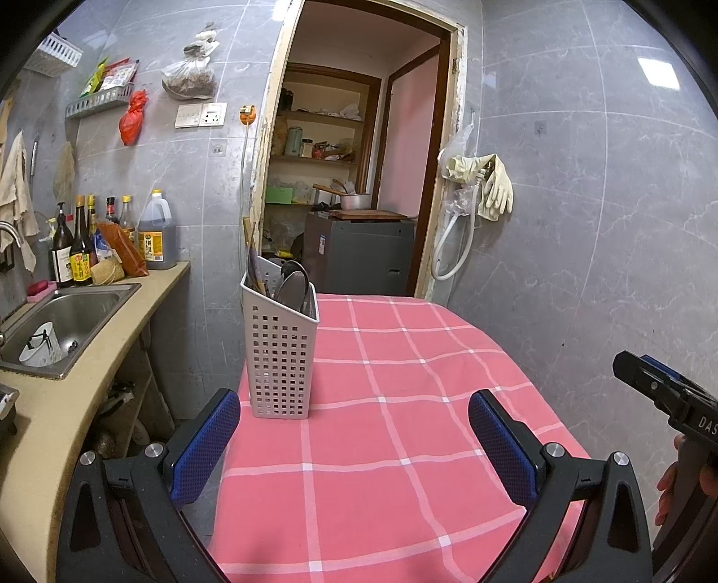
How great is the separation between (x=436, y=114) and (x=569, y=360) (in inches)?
43.21

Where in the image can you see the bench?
(404, 448)

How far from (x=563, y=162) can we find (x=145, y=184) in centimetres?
134.5

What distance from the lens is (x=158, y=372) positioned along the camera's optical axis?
920 mm

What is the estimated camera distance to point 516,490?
0.201 ft

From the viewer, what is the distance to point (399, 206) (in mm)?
1684

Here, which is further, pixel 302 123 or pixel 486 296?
pixel 302 123

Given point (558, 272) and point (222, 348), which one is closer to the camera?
point (558, 272)

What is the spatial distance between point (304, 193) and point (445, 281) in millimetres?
1418

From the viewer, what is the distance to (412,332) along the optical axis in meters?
0.567

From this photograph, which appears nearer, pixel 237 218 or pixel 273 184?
pixel 237 218

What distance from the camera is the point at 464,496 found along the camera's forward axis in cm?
21.9

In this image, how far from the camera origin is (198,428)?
77 millimetres

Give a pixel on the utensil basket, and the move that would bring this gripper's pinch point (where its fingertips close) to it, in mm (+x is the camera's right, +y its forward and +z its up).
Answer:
[278, 354], offset (-76, 141, -7)

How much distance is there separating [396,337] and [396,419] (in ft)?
0.768

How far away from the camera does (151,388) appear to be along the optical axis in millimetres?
811

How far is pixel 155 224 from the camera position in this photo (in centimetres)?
64.7

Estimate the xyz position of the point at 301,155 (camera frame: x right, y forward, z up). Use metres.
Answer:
(-0.416, 1.885, 1.230)

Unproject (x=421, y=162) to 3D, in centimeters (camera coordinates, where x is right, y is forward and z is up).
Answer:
(38.7, 140.5, 87.5)
